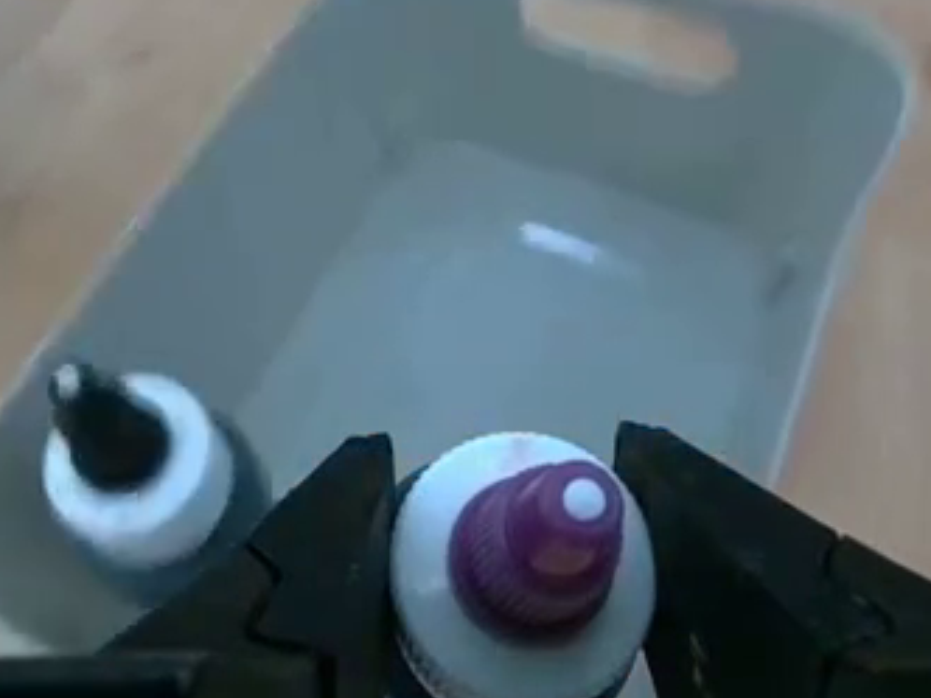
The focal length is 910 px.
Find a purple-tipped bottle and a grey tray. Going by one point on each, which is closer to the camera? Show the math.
Purple-tipped bottle: pixel (511, 576), depth ≈ 7.6 cm
Grey tray: pixel (775, 147), depth ≈ 23.8 cm
Comparison: 7.6 < 23.8
Answer: purple-tipped bottle
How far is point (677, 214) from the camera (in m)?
0.276
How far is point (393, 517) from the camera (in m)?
0.090
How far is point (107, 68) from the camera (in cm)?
33.2
